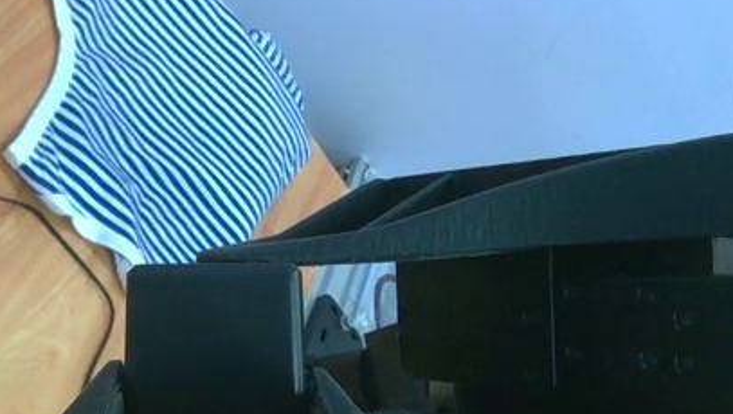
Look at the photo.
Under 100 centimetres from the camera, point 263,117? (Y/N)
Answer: Y
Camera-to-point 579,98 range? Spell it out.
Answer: Eighty centimetres
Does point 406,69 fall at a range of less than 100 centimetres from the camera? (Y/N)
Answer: Y
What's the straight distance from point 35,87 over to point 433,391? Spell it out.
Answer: Thirty-seven centimetres
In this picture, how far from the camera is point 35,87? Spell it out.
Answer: Forty-nine centimetres
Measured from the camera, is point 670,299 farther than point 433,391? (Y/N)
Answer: N
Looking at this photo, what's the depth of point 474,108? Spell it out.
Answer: Eighty-two centimetres
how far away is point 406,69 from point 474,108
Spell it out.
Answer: Eight centimetres
